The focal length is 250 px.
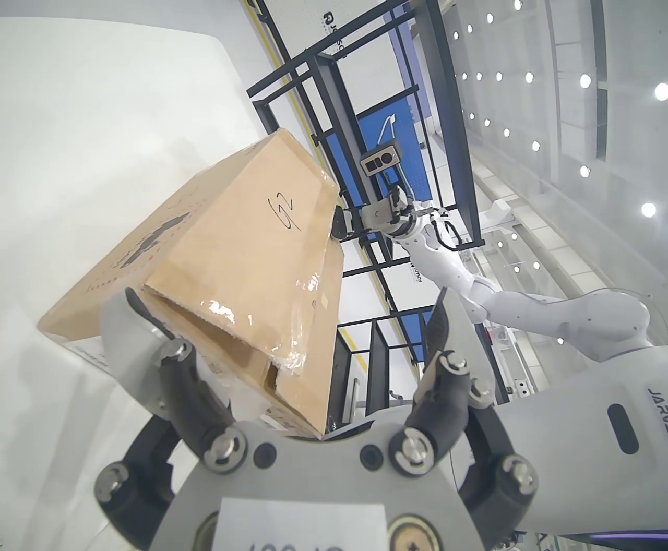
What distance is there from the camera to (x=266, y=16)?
2.15 m

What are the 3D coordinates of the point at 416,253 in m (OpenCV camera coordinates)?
(0.211, -0.057, 0.538)

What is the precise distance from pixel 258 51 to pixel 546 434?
9.709 feet

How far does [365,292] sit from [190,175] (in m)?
2.90

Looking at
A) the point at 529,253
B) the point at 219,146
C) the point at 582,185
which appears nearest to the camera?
the point at 219,146

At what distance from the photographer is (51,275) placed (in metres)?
0.20

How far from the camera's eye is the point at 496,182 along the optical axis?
17.679 feet

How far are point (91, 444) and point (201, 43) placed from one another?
0.68m

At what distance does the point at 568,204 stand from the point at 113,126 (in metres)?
6.49

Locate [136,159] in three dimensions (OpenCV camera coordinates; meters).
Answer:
(-0.233, -0.154, 0.306)

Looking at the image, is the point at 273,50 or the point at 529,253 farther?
the point at 529,253

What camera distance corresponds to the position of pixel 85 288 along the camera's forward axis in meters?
0.20

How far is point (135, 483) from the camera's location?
0.214 feet

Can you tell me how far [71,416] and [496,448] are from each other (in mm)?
298

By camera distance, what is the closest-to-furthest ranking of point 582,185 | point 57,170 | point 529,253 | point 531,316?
point 57,170
point 531,316
point 582,185
point 529,253

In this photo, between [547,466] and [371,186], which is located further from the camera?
[371,186]

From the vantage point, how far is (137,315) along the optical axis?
0.273ft

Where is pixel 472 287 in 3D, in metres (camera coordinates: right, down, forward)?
(0.371, 0.018, 0.596)

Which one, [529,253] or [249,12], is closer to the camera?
[249,12]

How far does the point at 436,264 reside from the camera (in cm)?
54.8

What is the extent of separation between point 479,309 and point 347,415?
163.0cm

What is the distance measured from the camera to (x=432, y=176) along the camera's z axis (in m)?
2.87

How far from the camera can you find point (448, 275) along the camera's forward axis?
1.856 ft
